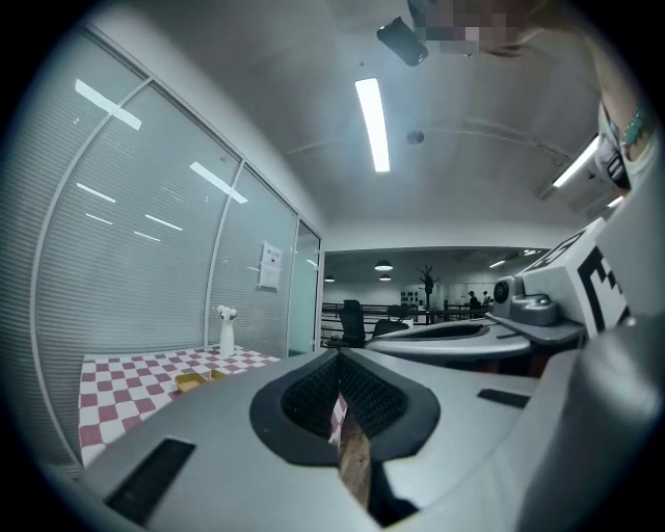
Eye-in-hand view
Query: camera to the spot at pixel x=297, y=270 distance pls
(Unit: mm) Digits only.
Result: 2197
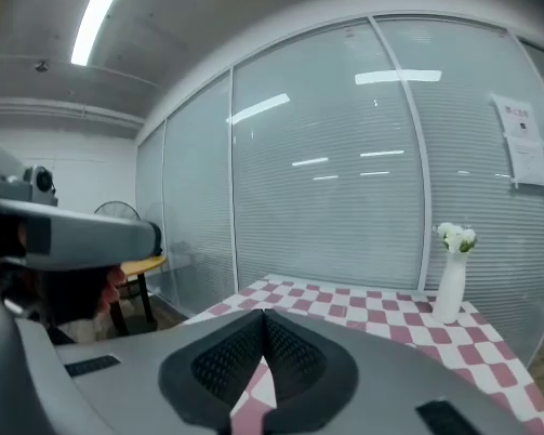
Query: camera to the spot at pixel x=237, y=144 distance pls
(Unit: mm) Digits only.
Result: 1061
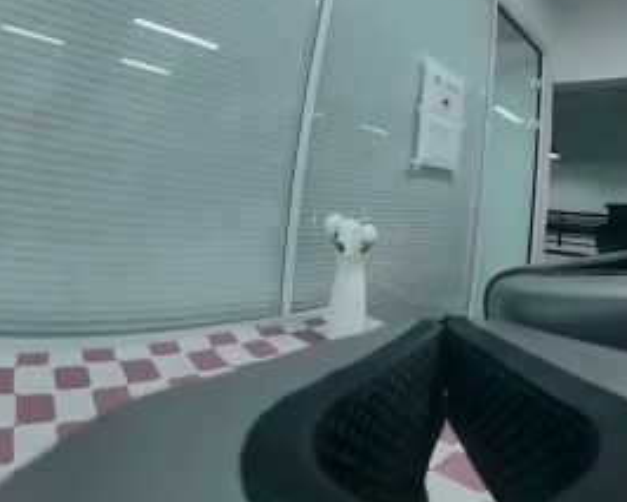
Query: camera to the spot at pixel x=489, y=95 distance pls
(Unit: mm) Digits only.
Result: 1528
